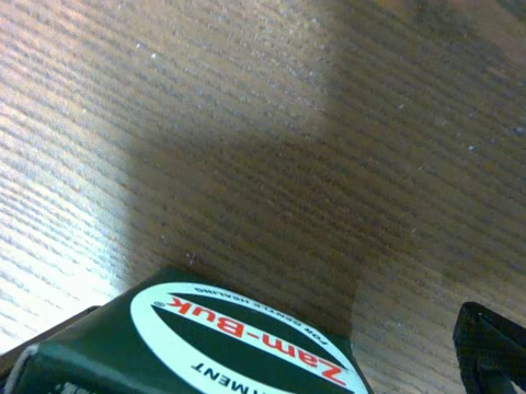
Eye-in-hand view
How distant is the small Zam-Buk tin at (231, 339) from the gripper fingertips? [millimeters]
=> The gap from the gripper tips to the small Zam-Buk tin at (231, 339) is around 19 mm.
